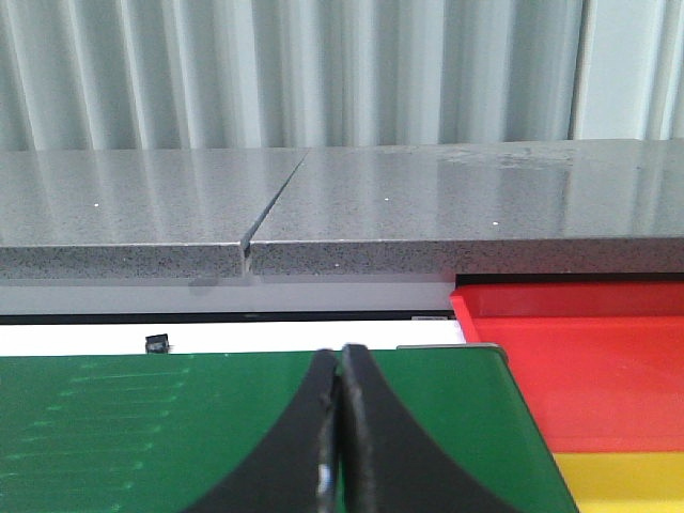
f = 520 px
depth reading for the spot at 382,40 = 1.05 m.
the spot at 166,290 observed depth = 0.58 m.
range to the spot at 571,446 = 0.34 m.
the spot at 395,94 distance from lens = 1.09 m.
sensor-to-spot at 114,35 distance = 1.08 m.
